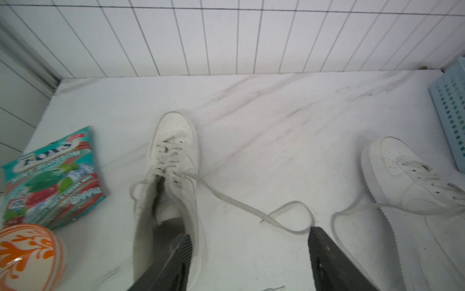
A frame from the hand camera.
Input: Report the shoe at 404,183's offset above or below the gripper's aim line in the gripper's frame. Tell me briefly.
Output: The gripper should go 7.9cm down.
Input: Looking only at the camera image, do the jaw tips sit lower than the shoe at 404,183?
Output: Yes.
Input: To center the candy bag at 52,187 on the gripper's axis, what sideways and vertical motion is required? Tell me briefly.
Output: Move 29.1cm left and 7.8cm down.
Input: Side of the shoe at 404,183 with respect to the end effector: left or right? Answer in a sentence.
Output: Horizontally, the shoe at 404,183 is offset from the gripper to the right.
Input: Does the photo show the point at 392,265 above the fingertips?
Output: No.
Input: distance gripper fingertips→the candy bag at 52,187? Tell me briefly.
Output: The candy bag at 52,187 lies roughly 33.0cm from the fingertips.
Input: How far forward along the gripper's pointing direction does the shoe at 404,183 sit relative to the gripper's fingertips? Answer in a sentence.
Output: Projected onto the approach axis, the distance from the fingertips to the shoe at 404,183 comes to 14.5cm.
